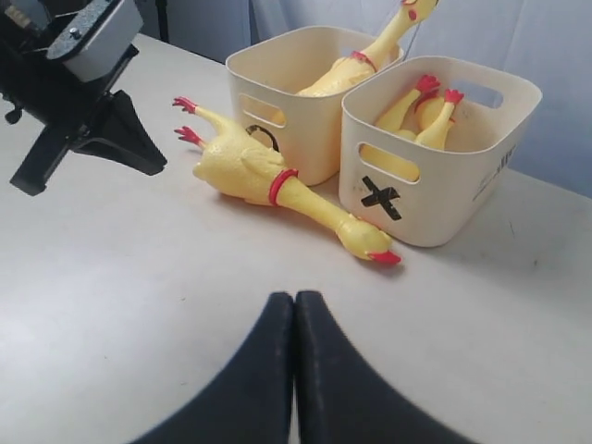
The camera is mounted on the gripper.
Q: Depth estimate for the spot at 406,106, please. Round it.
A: 63cm.
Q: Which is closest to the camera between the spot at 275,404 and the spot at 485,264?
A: The spot at 275,404.
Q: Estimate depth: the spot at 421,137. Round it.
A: 59cm.
